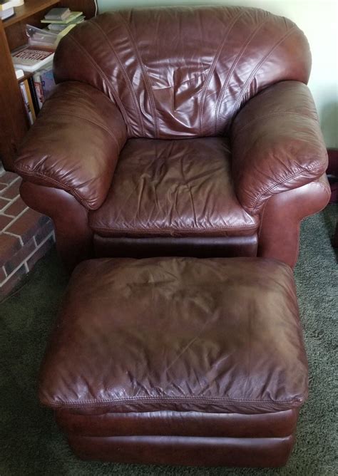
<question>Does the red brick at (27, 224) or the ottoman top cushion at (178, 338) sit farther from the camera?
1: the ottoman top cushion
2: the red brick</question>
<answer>2</answer>
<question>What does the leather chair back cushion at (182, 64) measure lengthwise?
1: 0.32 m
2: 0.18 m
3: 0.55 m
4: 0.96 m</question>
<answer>4</answer>
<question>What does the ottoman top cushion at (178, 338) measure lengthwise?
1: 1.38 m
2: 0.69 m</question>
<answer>2</answer>
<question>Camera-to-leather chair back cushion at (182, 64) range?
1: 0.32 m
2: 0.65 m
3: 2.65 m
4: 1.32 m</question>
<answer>3</answer>
